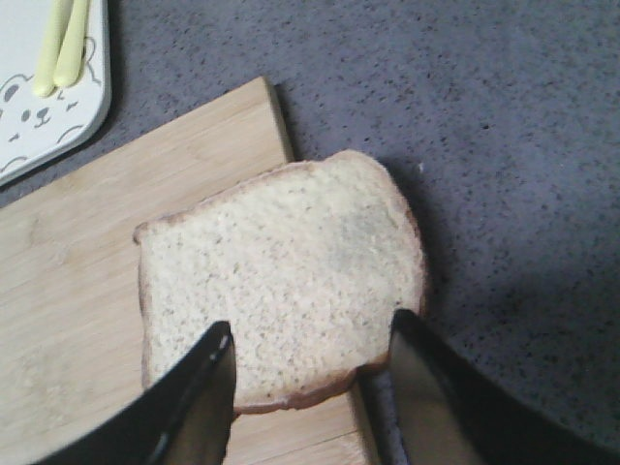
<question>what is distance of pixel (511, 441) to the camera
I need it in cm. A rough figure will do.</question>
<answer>It's roughly 6 cm from the lens.</answer>
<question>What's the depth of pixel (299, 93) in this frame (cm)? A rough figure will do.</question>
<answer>29 cm, roughly.</answer>
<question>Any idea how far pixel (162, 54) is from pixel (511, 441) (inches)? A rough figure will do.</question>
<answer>They're about 14 in apart.</answer>
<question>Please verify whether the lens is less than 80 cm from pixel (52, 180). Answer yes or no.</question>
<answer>yes</answer>
